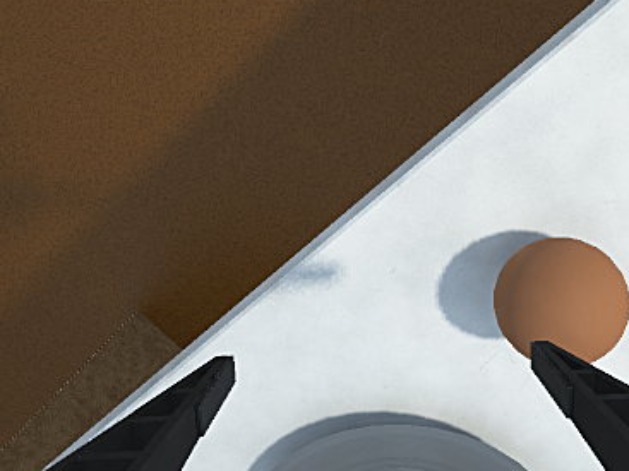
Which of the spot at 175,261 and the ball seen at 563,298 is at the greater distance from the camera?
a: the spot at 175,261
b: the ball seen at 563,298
a

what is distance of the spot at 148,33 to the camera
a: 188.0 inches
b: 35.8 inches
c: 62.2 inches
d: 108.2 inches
b

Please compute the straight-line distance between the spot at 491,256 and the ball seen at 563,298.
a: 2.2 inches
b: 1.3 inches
a

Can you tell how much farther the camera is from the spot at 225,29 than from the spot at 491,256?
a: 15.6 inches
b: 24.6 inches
b

